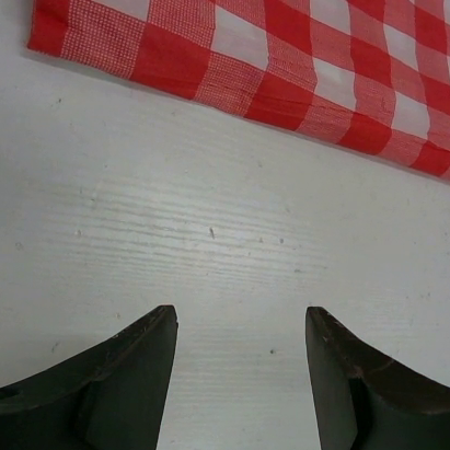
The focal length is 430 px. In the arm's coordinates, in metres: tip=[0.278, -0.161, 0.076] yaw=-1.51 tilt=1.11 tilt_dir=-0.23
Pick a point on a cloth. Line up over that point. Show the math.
Cloth: pixel (348, 77)
Going straight down, the gripper lands at: (177, 320)
Gap right in the picture ≈ 0.096 m
Gap up in the picture ≈ 0.147 m
Picture right, in the arm's axes = (cos(yaw), sin(yaw)) = (cos(-1.51), sin(-1.51)) = (0.061, -0.998)
Picture up, in the arm's axes = (-sin(yaw), cos(yaw)) = (0.998, 0.061)
Move = gap right * picture right + gap up * picture up = 0.096 * (0.061, -0.998) + 0.147 * (0.998, 0.061) = (0.153, -0.087) m
Goal = tip + move = (0.278, -0.161) + (0.153, -0.087) = (0.431, -0.248) m
Length of the move = sqrt(0.153^2 + (-0.087)^2) = 0.176 m
Already lined up (within 0.02 m)? 0.176 >= 0.02, so no
